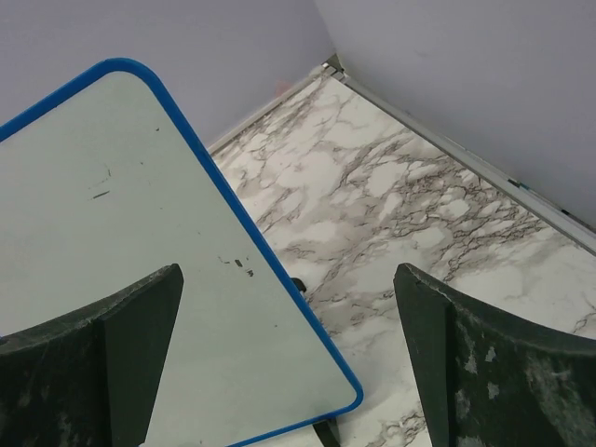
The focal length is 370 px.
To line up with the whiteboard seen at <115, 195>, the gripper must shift left.
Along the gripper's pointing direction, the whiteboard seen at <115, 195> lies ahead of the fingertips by 6.6 cm.
